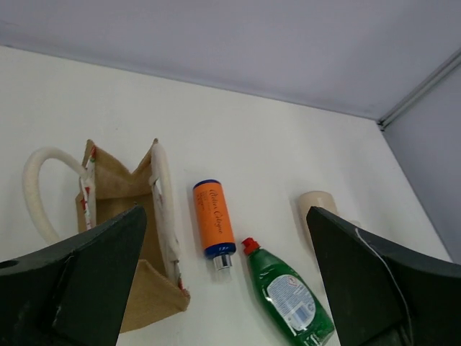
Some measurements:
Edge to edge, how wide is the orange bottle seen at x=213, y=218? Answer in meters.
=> Around 0.056 meters
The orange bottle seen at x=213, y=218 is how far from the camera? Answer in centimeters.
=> Around 47.7 centimeters
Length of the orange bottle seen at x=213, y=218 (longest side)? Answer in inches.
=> Around 6.1 inches
